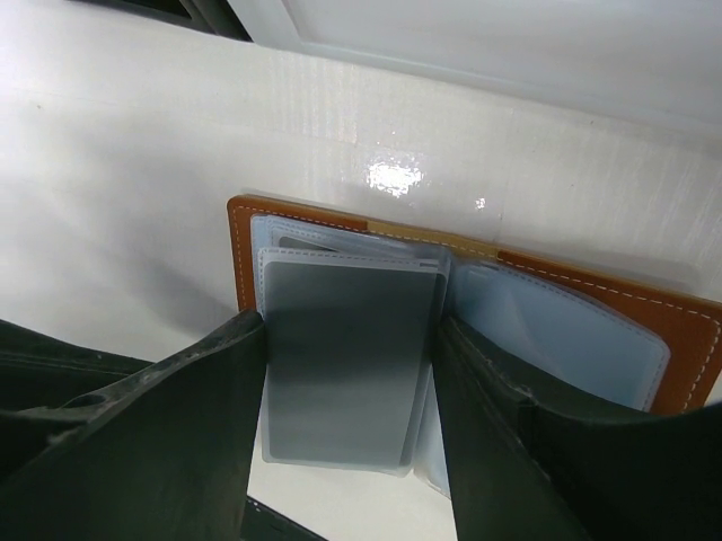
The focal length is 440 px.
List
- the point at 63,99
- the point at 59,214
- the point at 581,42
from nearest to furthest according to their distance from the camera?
the point at 581,42 → the point at 63,99 → the point at 59,214

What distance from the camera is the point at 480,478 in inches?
3.55

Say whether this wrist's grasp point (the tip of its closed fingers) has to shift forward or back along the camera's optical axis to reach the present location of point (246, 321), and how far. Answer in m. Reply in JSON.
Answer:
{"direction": "back", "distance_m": 0.022}

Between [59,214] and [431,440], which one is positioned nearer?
[431,440]

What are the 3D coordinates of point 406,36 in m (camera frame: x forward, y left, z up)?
(0.088, -0.010, 0.046)

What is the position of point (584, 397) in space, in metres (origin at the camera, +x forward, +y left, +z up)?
(0.077, -0.040, -0.023)

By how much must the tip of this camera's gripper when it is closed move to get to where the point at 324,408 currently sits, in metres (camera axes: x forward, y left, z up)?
(0.007, 0.009, -0.031)

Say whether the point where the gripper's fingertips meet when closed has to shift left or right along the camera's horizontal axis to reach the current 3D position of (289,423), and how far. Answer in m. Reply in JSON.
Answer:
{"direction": "left", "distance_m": 0.023}

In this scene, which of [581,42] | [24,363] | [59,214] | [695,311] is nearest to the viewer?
[581,42]

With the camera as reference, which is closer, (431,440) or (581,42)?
(581,42)

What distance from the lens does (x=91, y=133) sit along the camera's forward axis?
197mm

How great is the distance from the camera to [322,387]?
15.2cm

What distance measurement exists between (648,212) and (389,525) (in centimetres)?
18.0

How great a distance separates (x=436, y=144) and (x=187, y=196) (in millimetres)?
109

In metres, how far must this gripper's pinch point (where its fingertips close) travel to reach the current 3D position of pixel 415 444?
0.054

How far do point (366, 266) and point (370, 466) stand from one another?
86mm

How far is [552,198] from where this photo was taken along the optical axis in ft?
0.400

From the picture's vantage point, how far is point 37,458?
0.045 metres

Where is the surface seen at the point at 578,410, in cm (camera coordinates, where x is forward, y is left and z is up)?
(6.7, -3.4, -2.2)

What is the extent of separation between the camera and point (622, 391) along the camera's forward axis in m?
0.132

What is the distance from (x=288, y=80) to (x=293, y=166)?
28mm

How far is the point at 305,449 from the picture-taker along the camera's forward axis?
0.168 m

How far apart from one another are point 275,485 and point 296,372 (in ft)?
0.424

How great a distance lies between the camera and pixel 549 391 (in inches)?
3.14

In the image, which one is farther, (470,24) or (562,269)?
(562,269)

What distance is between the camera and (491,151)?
12.4 centimetres
